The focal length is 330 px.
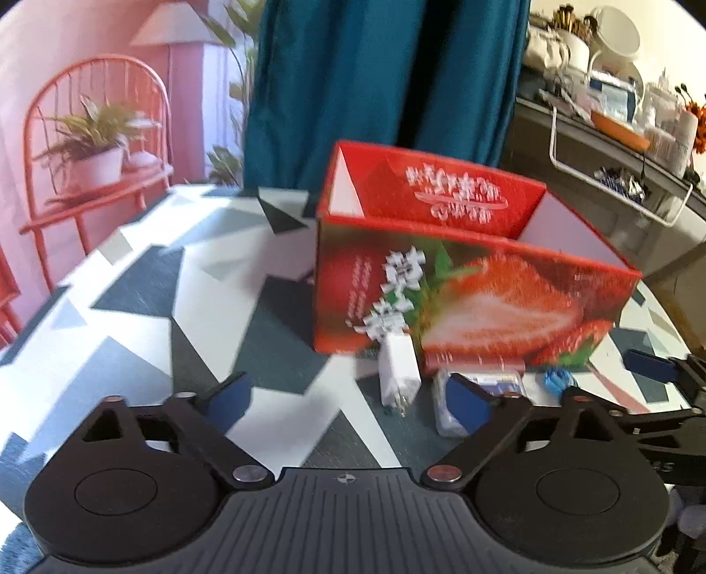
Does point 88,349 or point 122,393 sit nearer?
point 122,393

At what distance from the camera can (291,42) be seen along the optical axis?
368mm

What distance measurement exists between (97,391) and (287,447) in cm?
17.1

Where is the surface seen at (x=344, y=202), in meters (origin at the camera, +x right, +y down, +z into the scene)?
(-0.002, -0.090, 0.304)

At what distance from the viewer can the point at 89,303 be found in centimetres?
28.6

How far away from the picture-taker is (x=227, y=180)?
0.96m

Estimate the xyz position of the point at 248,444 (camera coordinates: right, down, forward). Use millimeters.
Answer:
(-70, 103, 209)

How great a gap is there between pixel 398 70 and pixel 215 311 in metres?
0.42

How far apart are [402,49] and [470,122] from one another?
6.73 inches

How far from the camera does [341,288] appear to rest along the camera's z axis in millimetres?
239

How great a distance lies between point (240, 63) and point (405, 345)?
95.7 cm

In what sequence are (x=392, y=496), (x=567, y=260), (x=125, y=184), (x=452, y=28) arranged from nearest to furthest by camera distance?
(x=392, y=496)
(x=567, y=260)
(x=452, y=28)
(x=125, y=184)

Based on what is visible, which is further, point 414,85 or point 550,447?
point 414,85

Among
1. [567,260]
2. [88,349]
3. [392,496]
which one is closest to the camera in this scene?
[392,496]

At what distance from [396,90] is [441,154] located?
0.14 meters

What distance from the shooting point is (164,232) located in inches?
16.17

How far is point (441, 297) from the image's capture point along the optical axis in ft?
0.79

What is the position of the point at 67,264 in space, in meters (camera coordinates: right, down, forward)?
(-0.719, -0.088, 0.618)

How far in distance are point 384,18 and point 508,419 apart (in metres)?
0.50

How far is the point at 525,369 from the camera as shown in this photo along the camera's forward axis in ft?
0.96

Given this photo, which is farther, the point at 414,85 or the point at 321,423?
the point at 414,85

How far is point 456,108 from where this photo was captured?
0.46m

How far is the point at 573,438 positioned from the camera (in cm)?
6.3
